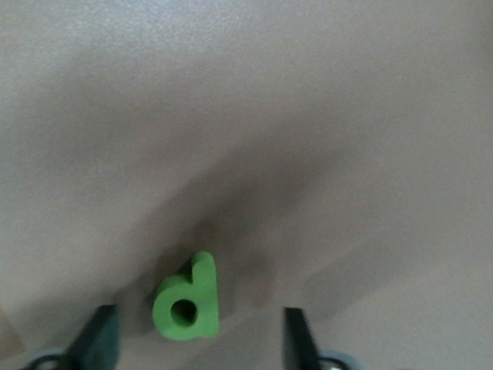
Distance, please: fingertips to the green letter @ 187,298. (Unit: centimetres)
The fingertips are 2.2 cm from the green letter @ 187,298.
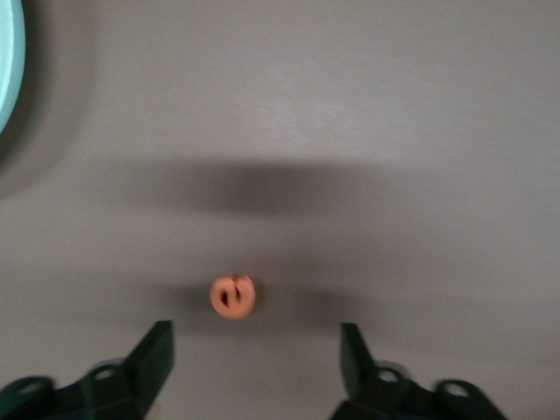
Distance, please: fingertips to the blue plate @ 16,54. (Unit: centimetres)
The fingertips are 19.3 cm from the blue plate @ 16,54.
